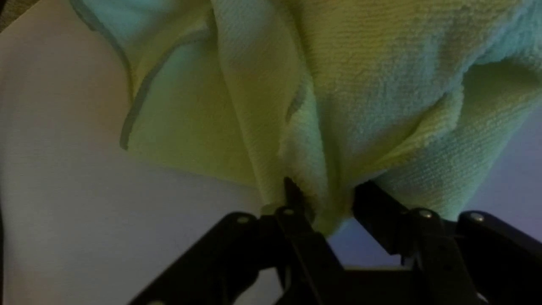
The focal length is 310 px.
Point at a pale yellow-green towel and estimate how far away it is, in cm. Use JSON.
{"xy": [394, 97], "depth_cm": 12.8}
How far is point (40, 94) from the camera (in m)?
0.240
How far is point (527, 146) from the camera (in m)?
0.147
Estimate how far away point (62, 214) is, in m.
0.245
